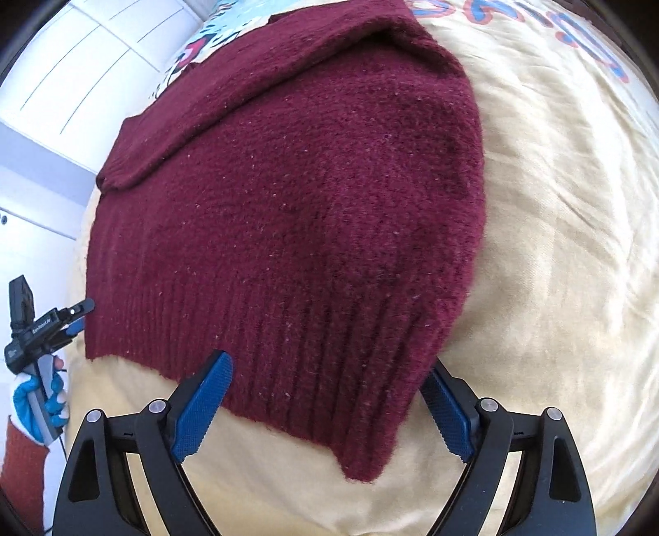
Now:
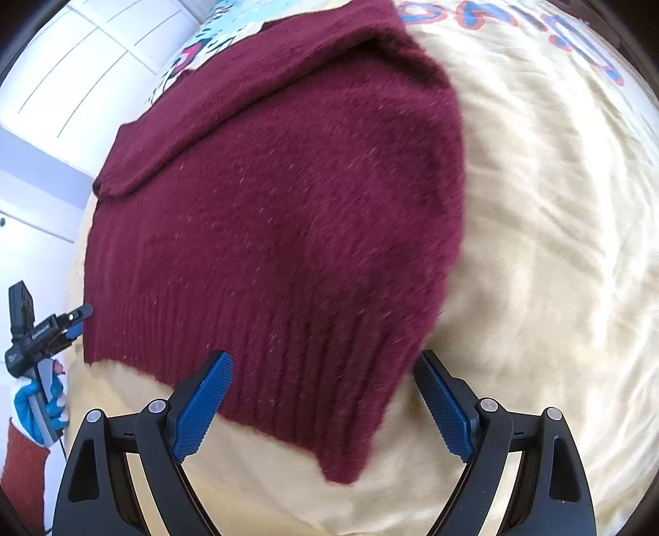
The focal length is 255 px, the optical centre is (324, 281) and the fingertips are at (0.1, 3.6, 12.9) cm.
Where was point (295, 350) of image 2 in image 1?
[314, 339]
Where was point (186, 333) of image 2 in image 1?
[194, 324]
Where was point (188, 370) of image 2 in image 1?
[194, 363]
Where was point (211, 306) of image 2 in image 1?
[220, 294]
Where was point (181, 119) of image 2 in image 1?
[188, 109]
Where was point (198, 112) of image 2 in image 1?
[206, 101]
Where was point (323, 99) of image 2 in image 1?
[337, 86]
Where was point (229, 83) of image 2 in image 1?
[238, 72]
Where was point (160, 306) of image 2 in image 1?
[166, 297]
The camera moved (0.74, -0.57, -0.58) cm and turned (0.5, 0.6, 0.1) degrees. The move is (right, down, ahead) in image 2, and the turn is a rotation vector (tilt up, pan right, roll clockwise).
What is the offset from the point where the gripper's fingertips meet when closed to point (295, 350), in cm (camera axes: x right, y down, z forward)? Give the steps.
Same point in image 1: (314, 339)
Lens distortion: small
With the camera's turn undone = (314, 339) rotated by (-0.5, -0.6, -0.1) degrees = (311, 341)
Disparity in x = 311 − 295 = 16 px
Pixels from centre = 311 − 324 = -13 px
Depth = (focal length × move right − pixels from centre × move ahead) ÷ disparity = (255 × 0.74 − (-13) × (-0.58)) ÷ 16 = (188.7 − 7.54) ÷ 16 = 181.16 ÷ 16 = 11.3 cm
Right of the camera = (x − centre x) × depth ÷ focal length = (295 − 324) × 11.3 ÷ 255 = -1.3 cm
Down from the camera = (y − centre y) × depth ÷ focal length = (350 − 281) × 11.3 ÷ 255 = 3.1 cm
From the fingertips = (right, down, depth) − fingertips = (-1.3, 3.1, 11.3) − (0.1, 3.6, 12.9) = (-1.4, -0.5, -1.6) cm
Between the fingers? yes
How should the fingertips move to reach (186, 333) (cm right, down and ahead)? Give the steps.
Same point in image 1: (194, 324)
Lens distortion: too large to triangulate
Estimated depth ≈ 14.7 cm
Right of the camera ≈ -9.1 cm
Down from the camera ≈ 3.4 cm
From the fingertips = (right, down, depth) − fingertips = (-9.1, 3.4, 14.7) − (0.1, 3.6, 12.9) = (-9.2, -0.2, 1.8) cm
Between the fingers? no
